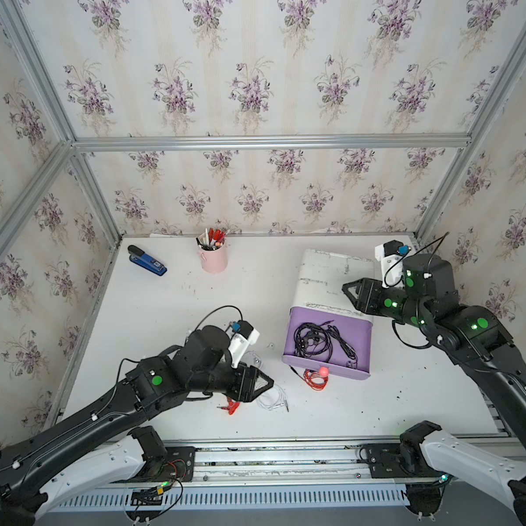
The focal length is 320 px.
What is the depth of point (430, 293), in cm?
49.5
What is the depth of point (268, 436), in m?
0.79
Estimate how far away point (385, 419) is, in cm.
81.7
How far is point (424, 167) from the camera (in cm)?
106.2
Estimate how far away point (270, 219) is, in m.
1.22
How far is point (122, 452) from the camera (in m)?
0.60
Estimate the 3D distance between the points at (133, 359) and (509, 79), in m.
1.10
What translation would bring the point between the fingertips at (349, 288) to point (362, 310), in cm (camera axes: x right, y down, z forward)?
-0.6, 3.3, -10.4
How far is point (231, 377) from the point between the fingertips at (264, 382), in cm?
11.1
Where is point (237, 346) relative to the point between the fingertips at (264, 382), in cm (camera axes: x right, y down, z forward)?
-5.6, -8.7, -4.3
